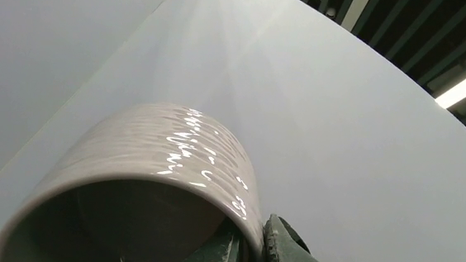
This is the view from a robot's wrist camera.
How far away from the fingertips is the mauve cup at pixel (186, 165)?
roughly 5.1 centimetres
